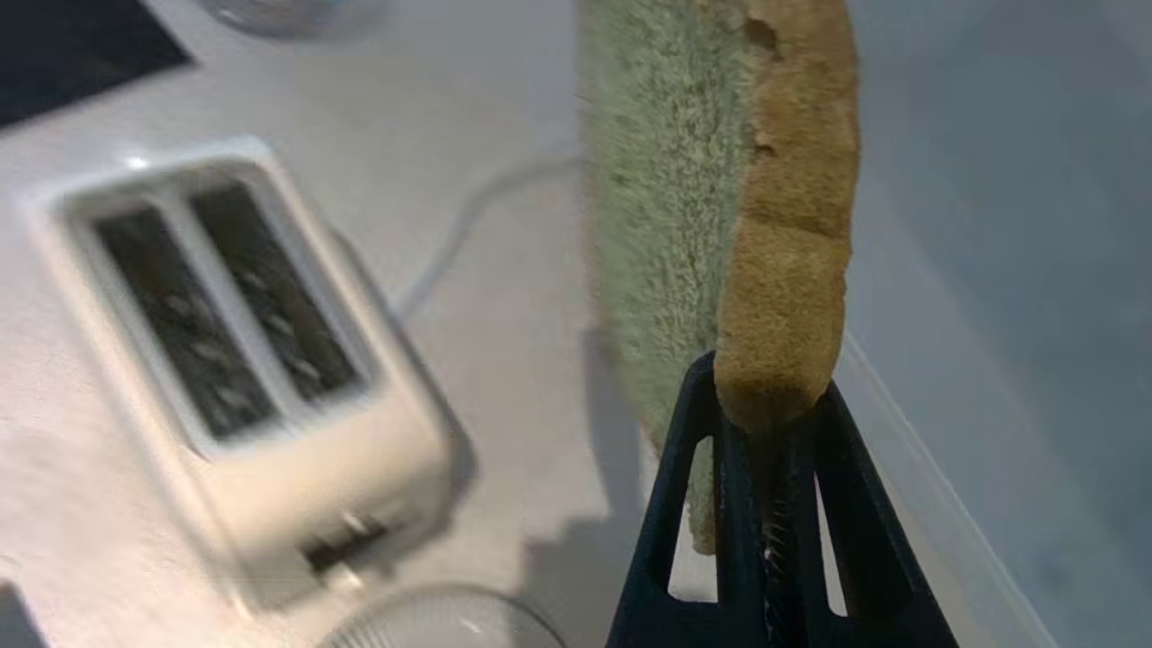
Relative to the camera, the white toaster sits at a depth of 377mm.
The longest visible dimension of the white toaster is 228mm.
